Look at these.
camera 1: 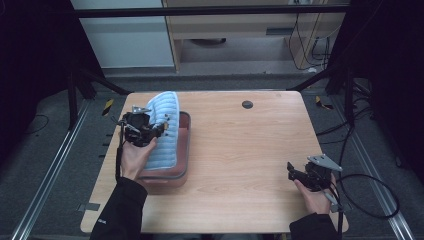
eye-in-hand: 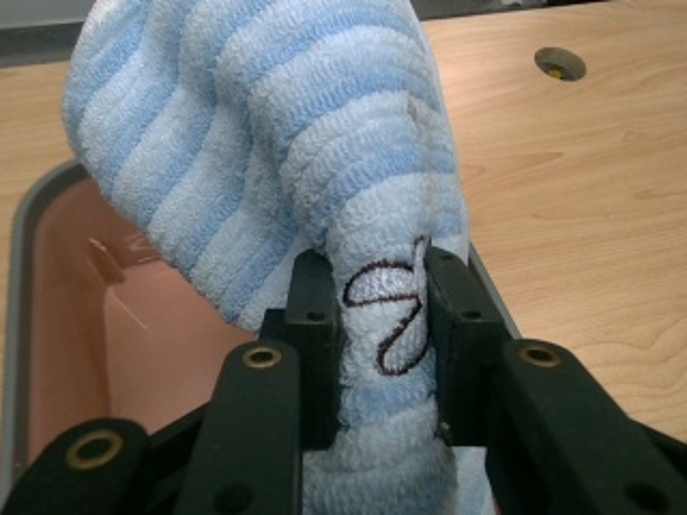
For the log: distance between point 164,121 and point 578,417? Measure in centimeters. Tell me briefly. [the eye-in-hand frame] About 9.3 cm.
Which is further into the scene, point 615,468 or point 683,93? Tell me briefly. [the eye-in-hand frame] That would be point 683,93.
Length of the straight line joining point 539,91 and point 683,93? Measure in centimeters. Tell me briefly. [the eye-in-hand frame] I'd say 14.0 cm.
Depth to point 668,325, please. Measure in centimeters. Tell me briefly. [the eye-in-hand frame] Maybe 30.8 cm.
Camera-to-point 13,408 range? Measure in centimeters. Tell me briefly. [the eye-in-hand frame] Close to 15.8 cm.
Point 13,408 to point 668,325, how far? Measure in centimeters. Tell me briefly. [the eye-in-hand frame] That's roughly 35.9 cm.
